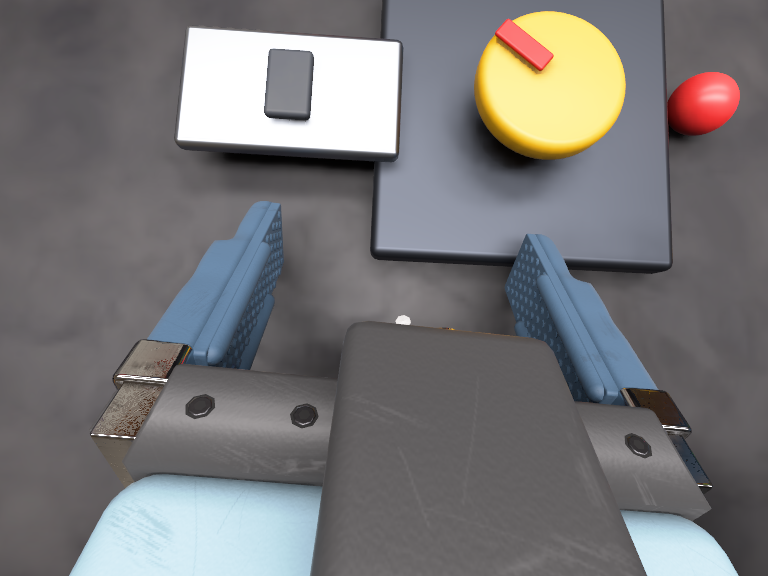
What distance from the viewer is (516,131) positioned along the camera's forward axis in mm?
140

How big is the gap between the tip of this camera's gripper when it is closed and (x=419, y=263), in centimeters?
1.9

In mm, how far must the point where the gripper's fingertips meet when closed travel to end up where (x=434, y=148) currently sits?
46

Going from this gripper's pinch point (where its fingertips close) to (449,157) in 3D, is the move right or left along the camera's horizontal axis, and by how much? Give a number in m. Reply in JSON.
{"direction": "right", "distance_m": 0.021}

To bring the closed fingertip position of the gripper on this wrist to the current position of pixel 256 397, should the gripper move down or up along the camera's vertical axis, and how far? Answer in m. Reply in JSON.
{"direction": "down", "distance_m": 0.036}

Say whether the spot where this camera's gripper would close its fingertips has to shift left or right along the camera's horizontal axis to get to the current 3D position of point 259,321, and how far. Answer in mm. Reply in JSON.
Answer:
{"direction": "left", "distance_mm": 48}

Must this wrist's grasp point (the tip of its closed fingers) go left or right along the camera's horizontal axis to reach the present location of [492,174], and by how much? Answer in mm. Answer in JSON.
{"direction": "right", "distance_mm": 39}

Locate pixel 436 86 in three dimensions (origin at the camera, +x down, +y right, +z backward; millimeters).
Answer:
(-87, 23, -167)

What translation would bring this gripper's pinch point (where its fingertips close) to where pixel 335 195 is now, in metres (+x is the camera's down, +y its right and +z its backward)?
(-0.025, -0.029, -0.017)

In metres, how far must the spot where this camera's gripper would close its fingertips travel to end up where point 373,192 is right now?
0.028

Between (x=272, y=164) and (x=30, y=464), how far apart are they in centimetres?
15.9

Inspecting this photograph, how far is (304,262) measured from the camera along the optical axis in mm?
171

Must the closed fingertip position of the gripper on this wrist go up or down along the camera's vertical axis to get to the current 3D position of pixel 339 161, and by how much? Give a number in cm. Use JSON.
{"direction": "up", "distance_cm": 4.1}

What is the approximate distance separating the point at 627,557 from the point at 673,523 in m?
0.036

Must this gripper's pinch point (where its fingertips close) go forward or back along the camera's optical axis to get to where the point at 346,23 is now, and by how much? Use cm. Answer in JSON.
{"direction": "forward", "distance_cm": 2.6}

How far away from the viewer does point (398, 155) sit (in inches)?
6.24

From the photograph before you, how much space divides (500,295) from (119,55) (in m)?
0.205

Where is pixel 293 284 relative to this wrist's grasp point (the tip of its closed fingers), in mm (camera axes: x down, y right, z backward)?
(15, -46, -13)

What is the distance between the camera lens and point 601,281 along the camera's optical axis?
0.176 metres

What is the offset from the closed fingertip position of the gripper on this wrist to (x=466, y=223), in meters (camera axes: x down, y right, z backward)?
(-0.011, 0.028, -0.004)
